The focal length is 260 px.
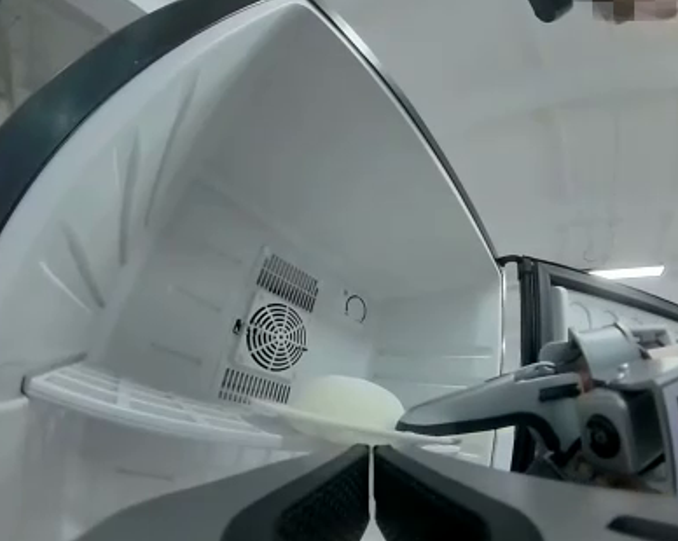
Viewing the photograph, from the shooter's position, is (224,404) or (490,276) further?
(490,276)

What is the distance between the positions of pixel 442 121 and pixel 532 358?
2.756m

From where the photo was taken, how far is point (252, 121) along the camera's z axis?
0.699 feet

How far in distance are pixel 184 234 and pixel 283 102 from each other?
0.162 metres

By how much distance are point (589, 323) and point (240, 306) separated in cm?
44.6

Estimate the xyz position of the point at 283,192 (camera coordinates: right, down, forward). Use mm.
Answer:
(-59, -84, 285)

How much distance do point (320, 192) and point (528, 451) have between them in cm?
35.3

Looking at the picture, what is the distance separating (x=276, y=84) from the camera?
0.184 meters

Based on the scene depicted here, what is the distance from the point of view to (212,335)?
25.8cm

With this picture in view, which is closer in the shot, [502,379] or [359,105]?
[502,379]

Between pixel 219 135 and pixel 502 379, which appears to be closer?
pixel 502 379

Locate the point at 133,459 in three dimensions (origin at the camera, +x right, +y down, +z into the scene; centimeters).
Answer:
(-19.4, 16.2, 17.1)

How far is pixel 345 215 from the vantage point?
29.9 centimetres

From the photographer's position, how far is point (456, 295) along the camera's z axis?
13.92 inches

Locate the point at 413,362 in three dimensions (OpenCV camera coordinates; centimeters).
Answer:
(10.5, 12.9, 34.7)

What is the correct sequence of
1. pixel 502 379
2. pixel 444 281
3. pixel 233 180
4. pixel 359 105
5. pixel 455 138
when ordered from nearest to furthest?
1. pixel 502 379
2. pixel 359 105
3. pixel 233 180
4. pixel 444 281
5. pixel 455 138

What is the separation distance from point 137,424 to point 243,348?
20.2 cm

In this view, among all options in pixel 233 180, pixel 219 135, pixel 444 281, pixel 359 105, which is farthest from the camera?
pixel 444 281

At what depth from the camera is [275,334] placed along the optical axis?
0.302 m

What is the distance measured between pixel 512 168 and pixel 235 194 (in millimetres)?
3131

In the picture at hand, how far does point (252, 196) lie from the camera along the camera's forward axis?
0.978ft

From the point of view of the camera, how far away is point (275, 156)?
0.802 feet

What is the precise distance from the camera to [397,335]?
39.0 centimetres
